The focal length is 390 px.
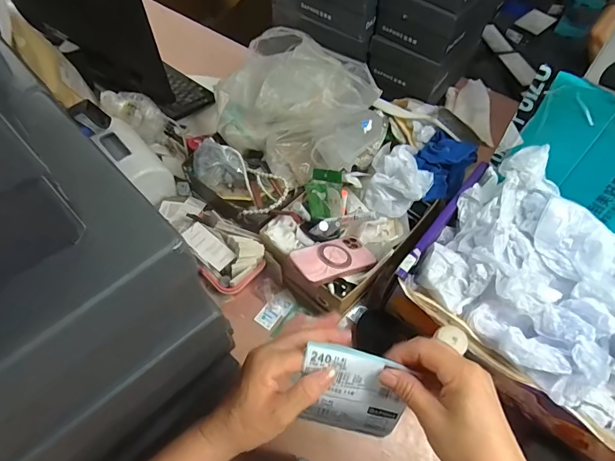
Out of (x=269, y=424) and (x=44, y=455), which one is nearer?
(x=44, y=455)

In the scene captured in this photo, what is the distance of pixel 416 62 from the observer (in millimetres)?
801

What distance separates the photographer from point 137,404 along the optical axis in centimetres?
29.9

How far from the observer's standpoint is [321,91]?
2.241ft

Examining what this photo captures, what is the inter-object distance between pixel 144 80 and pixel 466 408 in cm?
85.7

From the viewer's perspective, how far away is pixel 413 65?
31.79 inches

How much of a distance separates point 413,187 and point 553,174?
213 millimetres

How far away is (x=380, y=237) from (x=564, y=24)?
7.152 feet

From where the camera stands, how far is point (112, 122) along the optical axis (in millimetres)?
719

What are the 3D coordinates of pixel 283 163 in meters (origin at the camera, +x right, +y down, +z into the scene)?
(-0.043, -0.121, 0.702)

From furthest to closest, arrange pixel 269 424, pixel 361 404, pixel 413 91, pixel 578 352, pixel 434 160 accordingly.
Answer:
pixel 413 91 > pixel 434 160 > pixel 578 352 > pixel 361 404 > pixel 269 424

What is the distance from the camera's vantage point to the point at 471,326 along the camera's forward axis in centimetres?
53.0

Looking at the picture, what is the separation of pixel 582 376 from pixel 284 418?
1.295 feet

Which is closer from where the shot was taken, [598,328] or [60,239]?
[60,239]

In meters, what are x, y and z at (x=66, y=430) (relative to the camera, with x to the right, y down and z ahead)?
(-0.159, 0.133, 0.256)

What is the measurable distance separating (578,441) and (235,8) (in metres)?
1.741

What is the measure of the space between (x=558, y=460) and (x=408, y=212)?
439 mm

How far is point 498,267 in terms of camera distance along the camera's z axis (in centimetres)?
52.3

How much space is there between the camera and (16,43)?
22.66 inches

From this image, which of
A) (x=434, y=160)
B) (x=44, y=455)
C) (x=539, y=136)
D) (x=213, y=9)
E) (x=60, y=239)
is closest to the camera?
(x=60, y=239)

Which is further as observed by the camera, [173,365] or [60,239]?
[173,365]

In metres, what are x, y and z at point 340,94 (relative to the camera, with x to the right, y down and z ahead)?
(0.060, -0.248, 0.706)

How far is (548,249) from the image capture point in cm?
58.2
